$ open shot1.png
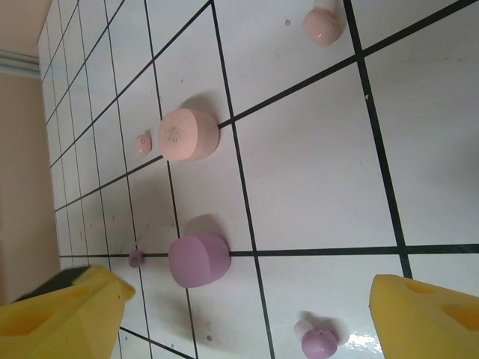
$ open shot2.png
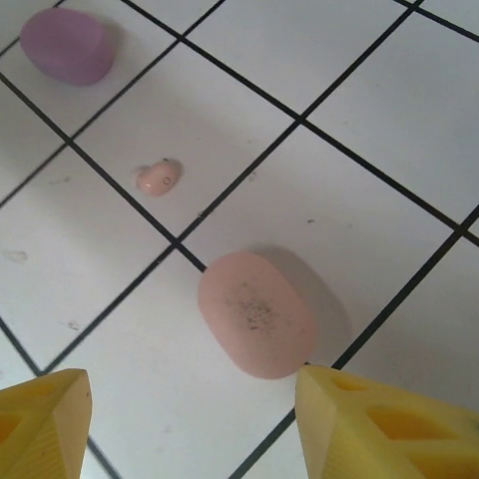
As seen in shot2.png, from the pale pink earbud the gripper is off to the right.
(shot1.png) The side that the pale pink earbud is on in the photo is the right.
